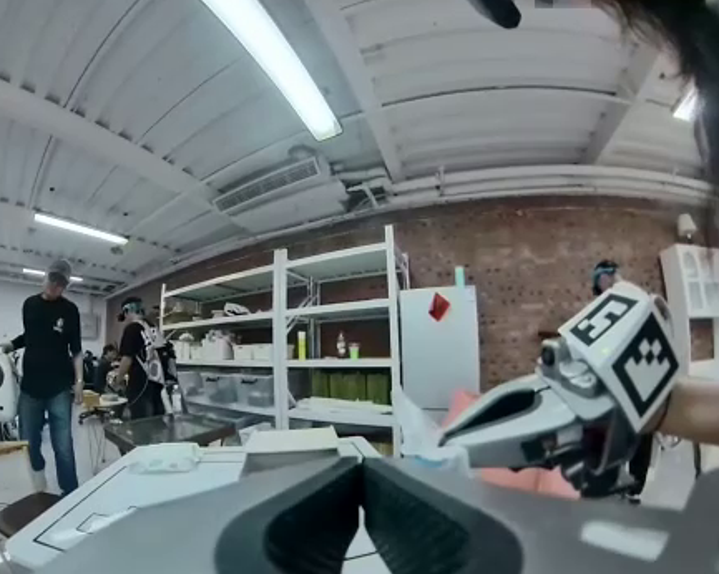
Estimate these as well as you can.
Operator: Which is further off, pixel [341, 355] or pixel [141, 427]?
Robot: pixel [341, 355]
Operator: distance camera pixel [565, 286]
Answer in centimeters. No need to be exact. Number only.
Robot: 196
Operator: In the actual world, pixel [565, 286] is how far from pixel [141, 427], in centimeters? No need to be exact. Number only.
Robot: 346
Operator: Seen from the camera, which is farther off, pixel [482, 309] or pixel [135, 458]?
Robot: pixel [482, 309]
Operator: pixel [321, 138] further than 300cm from cam
Robot: no
Operator: what is distance of pixel [175, 432] to the camera
Answer in centimeters. No need to be exact. Number only.
Robot: 105
